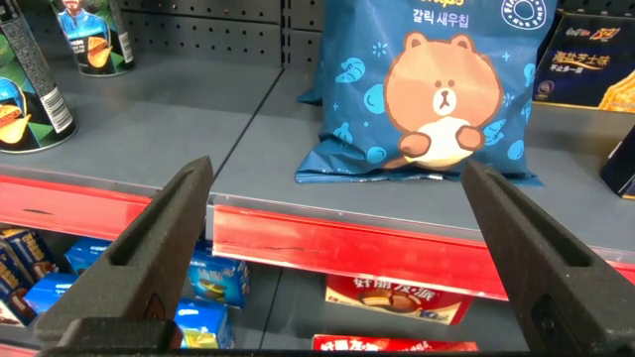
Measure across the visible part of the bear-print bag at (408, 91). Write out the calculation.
Real size: about 20.0 cm
Edges: (310, 91), (531, 92)
Size in pixels = sqrt((531 - 310)^2 + (92 - 91)^2) = 221 px
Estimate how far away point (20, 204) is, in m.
0.268
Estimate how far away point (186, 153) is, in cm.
27.4
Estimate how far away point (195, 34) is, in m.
0.421
